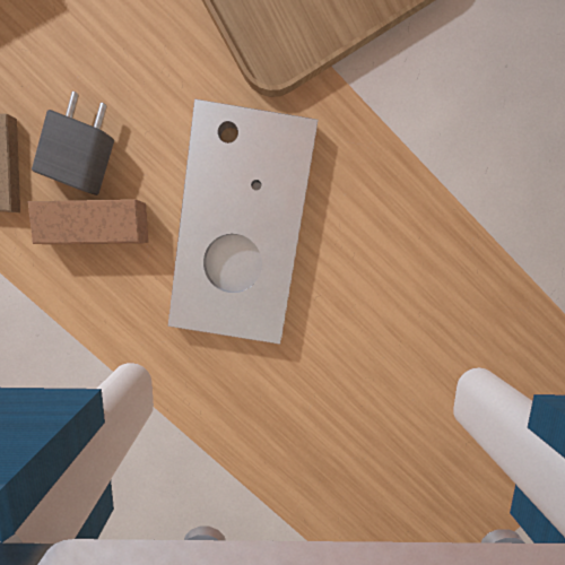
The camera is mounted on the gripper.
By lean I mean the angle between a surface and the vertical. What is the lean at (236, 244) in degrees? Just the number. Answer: 90
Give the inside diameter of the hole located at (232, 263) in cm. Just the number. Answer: 4.0
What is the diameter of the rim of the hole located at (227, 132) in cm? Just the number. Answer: 1.3
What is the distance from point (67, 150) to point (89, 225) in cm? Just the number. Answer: 4.7
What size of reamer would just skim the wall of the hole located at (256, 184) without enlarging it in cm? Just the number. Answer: 0.7
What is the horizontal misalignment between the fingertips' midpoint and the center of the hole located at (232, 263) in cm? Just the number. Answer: 5.0
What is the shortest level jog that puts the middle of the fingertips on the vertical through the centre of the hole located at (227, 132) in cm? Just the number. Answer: 12.3
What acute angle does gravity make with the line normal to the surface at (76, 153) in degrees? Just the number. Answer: 0
